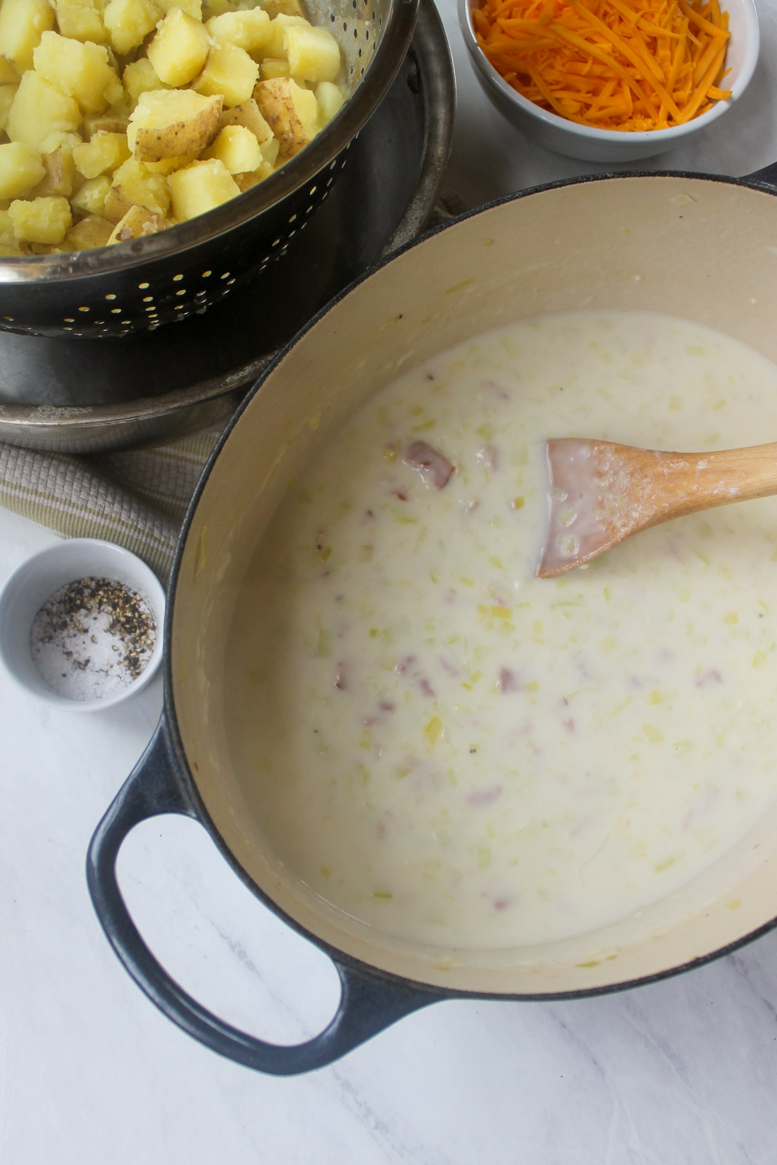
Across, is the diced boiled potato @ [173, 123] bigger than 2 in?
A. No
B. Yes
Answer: A.
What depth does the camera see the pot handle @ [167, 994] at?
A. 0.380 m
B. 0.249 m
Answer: A.
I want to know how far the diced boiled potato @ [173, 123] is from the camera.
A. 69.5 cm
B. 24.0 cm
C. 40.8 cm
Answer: C.
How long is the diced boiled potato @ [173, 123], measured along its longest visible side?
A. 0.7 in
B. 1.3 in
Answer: B.
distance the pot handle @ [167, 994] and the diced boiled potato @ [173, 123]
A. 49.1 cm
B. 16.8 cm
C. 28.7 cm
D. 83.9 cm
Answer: C.
